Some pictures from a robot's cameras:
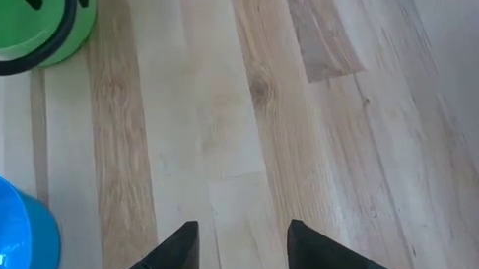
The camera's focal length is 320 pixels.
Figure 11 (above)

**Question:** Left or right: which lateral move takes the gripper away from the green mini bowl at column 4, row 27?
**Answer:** Right

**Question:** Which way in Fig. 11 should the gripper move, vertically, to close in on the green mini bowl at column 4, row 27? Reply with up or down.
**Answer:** Up

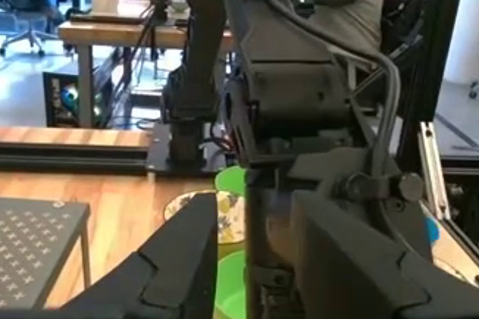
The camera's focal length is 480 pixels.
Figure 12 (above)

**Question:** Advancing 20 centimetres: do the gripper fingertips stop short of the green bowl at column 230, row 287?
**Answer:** Yes

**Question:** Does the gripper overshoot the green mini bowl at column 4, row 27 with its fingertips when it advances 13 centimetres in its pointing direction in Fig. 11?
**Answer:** No

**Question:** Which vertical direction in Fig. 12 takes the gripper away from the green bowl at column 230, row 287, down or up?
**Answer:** Up

